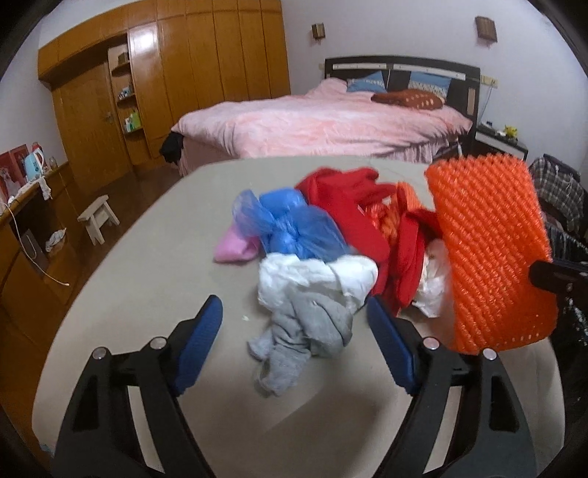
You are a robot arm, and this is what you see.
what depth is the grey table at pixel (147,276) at approximately 22.1 centimetres
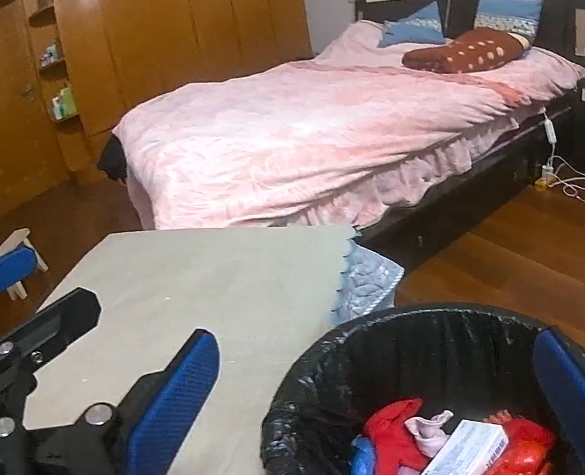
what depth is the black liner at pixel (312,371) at approximately 39.3 centimetres
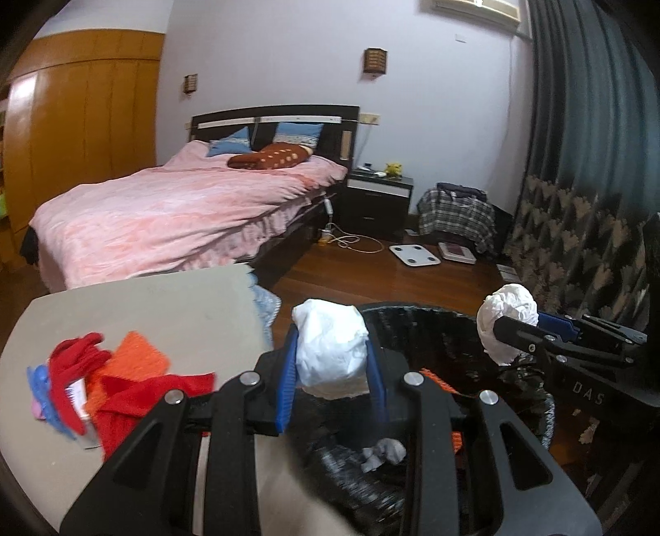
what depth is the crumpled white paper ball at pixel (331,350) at approximately 10.7 centimetres
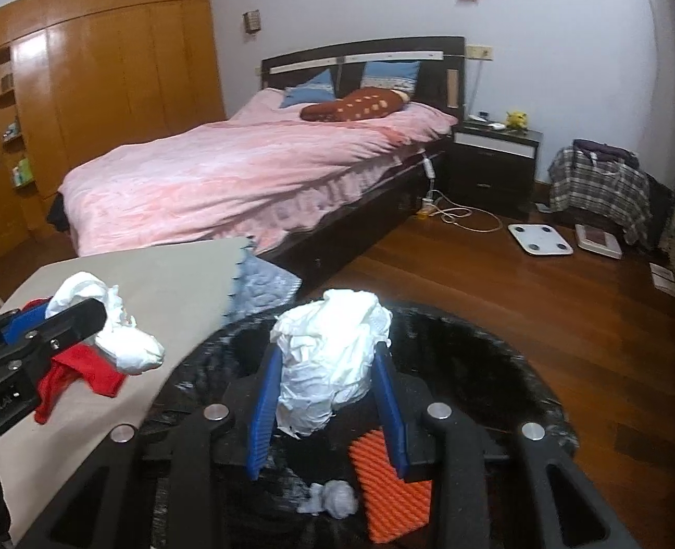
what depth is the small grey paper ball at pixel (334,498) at approximately 29.8 centimetres
